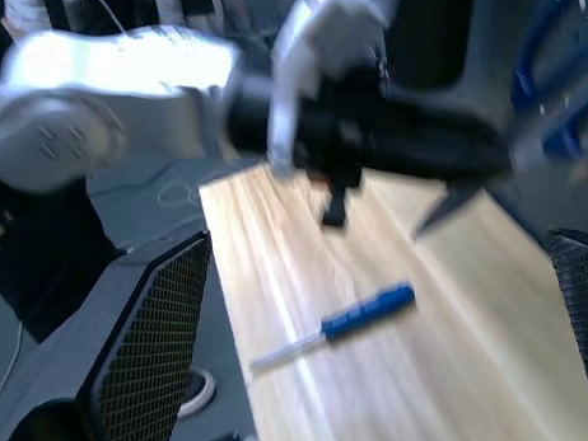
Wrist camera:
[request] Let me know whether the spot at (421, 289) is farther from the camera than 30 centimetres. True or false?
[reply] True.
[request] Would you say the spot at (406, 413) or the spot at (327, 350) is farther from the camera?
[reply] The spot at (327, 350).
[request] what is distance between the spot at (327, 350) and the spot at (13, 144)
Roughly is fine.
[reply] 27 centimetres.
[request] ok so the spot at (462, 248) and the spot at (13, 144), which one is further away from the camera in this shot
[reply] The spot at (462, 248).
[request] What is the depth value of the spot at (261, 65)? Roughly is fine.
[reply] 25 centimetres.
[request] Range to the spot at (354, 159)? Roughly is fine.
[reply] 25 centimetres.
